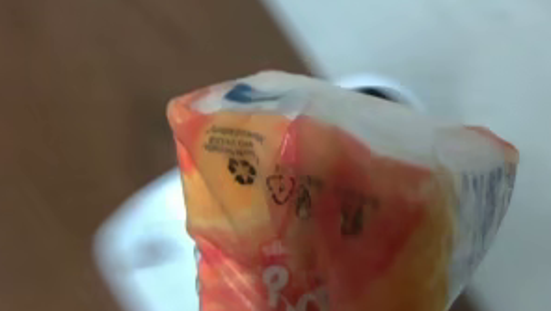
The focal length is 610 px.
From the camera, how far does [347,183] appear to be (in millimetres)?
82

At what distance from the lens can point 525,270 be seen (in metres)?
0.276

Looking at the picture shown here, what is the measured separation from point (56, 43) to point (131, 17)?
3.8 centimetres

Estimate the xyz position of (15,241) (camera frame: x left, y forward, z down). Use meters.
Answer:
(0.095, 0.241, 0.032)

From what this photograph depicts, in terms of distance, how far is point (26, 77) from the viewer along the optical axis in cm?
26.8

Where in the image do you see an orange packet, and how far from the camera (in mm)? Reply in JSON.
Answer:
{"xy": [334, 244], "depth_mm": 83}

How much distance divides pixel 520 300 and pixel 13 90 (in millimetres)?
244

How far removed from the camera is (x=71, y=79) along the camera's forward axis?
0.275 metres

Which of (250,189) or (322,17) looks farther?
(322,17)

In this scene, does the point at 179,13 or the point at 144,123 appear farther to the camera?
the point at 179,13

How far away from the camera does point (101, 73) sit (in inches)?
11.12

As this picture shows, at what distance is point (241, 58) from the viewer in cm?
31.8

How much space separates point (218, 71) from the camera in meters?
0.309

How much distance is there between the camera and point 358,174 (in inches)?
3.20

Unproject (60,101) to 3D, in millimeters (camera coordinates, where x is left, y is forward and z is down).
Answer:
(89, 270, -23)

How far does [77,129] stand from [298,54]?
122 mm

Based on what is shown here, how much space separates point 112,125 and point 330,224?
0.682 feet

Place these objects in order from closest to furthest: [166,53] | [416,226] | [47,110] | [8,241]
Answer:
1. [416,226]
2. [8,241]
3. [47,110]
4. [166,53]
